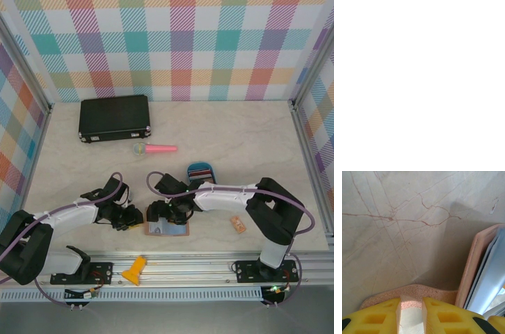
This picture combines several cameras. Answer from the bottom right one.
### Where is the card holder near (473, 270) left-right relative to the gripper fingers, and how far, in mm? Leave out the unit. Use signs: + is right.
+43

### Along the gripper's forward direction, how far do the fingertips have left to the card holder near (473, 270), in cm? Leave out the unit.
0.9

